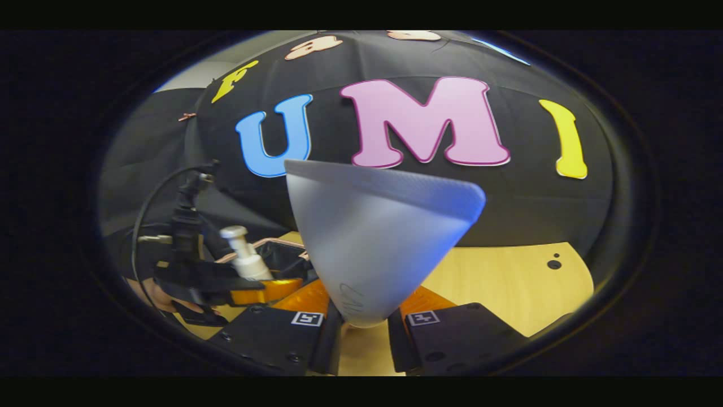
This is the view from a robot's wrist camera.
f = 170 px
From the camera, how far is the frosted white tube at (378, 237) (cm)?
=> 5.0 centimetres
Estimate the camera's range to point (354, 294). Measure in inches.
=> 2.6 inches
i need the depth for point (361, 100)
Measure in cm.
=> 30.8 centimetres
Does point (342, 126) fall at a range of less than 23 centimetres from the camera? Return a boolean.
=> false
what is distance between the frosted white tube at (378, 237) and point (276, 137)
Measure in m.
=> 0.547 metres
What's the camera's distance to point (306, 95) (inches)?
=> 13.0 inches
